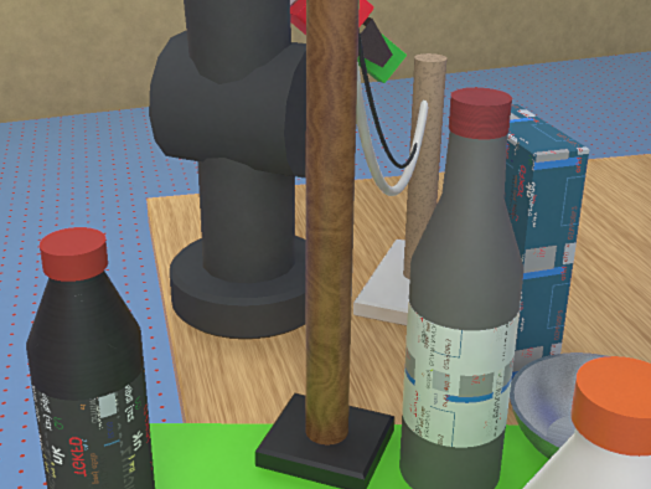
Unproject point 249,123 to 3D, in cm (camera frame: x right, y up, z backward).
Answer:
(-5.0, 8.1, -59.7)

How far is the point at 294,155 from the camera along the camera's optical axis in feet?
2.019

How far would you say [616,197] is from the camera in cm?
90.7

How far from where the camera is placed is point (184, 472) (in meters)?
0.538

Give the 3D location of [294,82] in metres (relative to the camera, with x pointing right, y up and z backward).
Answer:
(-0.021, 0.107, -0.593)

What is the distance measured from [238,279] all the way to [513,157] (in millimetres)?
228

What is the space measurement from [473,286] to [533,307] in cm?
14.7

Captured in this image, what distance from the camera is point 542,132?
1.871ft

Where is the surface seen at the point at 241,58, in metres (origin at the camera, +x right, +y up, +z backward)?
(-0.056, 0.122, -0.590)

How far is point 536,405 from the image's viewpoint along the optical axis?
57.7 centimetres

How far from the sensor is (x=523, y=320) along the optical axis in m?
0.589

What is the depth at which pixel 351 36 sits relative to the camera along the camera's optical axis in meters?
0.432

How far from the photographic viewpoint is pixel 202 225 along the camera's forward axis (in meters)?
0.673

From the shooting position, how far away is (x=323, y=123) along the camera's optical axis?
0.449 metres
